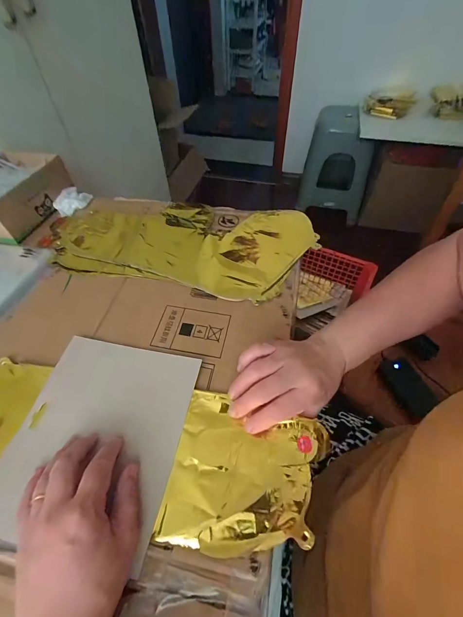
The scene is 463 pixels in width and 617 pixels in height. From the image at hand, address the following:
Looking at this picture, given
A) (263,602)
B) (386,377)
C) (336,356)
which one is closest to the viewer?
(263,602)

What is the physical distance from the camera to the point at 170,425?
0.965 ft

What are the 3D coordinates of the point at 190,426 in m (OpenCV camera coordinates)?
(-0.042, 0.121, 0.293)

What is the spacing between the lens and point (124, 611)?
219 mm

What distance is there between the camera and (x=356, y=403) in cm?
62.8

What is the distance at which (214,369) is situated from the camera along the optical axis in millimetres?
336

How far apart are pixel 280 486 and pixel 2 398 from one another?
0.310 metres

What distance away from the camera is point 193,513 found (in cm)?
24.8

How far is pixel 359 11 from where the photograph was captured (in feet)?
1.180

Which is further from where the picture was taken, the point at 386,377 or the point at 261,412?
the point at 386,377

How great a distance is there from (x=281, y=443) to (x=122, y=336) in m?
0.226

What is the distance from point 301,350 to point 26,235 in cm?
50.7

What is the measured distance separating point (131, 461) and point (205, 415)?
0.262ft

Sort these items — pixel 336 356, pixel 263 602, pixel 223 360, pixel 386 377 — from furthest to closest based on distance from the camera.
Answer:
pixel 386 377, pixel 223 360, pixel 336 356, pixel 263 602

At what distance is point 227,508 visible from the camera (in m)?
0.252

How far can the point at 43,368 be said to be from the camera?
333 millimetres

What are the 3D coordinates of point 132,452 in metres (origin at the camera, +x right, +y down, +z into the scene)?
(-0.095, 0.137, 0.272)

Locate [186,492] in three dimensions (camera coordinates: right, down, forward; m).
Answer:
(-0.040, 0.167, 0.259)

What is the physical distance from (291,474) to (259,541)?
0.059m

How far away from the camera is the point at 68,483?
0.734 feet

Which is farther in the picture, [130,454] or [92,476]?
[130,454]

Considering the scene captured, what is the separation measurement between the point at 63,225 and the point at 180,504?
47.7cm

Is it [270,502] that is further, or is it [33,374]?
[33,374]
